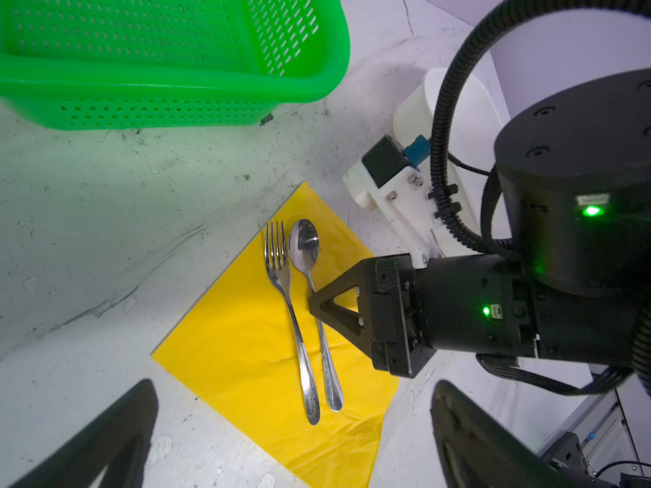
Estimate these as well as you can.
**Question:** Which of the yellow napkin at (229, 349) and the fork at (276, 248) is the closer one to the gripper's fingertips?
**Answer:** The yellow napkin.

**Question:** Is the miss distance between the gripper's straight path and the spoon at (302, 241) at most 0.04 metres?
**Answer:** Yes.

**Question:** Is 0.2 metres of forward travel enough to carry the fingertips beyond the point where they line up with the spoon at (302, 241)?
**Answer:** Yes.

